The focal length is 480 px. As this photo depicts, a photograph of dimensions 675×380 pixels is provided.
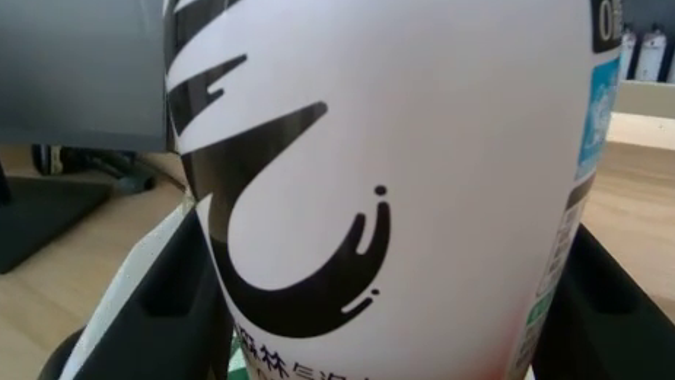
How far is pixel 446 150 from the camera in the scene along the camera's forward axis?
59mm

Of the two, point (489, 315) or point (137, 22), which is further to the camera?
point (137, 22)

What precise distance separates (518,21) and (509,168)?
0.018 meters

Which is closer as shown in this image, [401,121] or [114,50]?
[401,121]

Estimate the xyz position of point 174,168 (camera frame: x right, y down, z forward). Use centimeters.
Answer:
(-19.7, -2.6, 57.8)

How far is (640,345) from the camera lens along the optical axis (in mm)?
73

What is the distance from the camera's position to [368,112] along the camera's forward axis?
0.188ft

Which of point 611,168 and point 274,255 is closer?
point 274,255

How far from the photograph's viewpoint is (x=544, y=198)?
0.209ft

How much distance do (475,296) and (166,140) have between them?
0.370 metres

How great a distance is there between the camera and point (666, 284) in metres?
0.381

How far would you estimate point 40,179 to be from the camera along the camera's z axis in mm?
548

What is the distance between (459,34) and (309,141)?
0.071ft

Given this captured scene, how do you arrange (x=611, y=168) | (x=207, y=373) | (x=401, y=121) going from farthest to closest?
(x=611, y=168) > (x=207, y=373) > (x=401, y=121)

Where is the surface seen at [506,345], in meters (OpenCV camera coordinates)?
(0.027, 0.025, 0.076)

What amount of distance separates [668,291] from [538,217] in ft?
1.328

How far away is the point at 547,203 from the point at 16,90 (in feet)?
1.554

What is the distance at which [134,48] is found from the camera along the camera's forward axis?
15.17 inches

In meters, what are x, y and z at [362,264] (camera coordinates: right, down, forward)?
(0.003, 0.010, 0.066)

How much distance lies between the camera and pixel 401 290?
0.067 m

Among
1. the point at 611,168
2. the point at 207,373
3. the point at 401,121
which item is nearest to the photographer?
the point at 401,121

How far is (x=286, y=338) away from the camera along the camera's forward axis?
0.248ft
